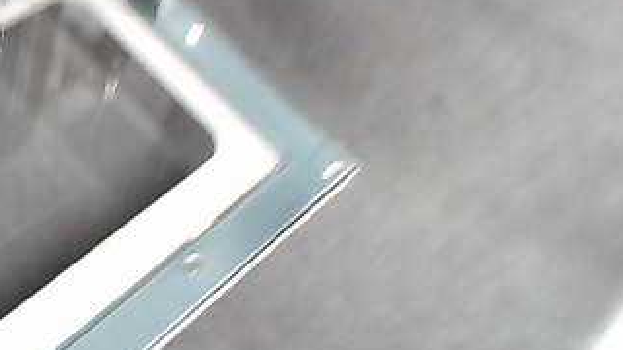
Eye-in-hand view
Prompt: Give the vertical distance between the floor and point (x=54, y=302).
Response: 1.4 inches

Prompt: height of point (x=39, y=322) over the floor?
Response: 1.4 inches

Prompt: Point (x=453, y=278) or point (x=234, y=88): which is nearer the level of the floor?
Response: point (x=453, y=278)

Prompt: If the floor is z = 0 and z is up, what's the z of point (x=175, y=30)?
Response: 0.9 inches

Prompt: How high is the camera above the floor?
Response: 11.9 inches

